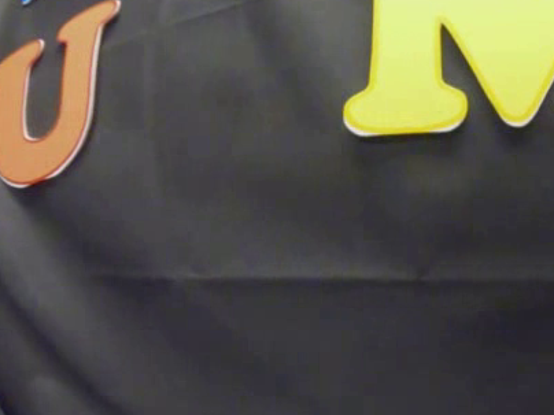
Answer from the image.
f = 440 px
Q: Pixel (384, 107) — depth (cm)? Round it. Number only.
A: 43
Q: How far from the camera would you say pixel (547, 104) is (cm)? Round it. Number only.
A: 37
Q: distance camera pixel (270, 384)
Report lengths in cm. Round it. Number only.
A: 55
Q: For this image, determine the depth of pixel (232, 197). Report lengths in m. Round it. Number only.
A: 0.51
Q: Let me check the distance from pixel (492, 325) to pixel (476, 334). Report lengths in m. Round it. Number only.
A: 0.02
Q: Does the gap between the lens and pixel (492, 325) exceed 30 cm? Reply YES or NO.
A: YES.
